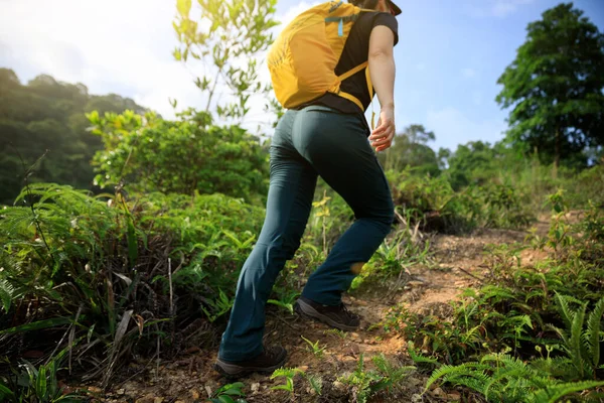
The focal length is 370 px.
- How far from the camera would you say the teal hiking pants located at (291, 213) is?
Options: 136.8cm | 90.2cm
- 136.8cm
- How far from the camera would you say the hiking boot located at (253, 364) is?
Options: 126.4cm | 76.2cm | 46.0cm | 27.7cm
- 126.4cm
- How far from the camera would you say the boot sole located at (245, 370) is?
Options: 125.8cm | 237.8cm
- 125.8cm
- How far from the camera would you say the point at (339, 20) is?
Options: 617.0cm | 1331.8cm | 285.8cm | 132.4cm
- 132.4cm
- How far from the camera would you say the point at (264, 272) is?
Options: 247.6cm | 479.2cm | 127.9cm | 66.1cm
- 127.9cm
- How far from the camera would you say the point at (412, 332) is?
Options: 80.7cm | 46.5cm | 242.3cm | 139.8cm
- 139.8cm
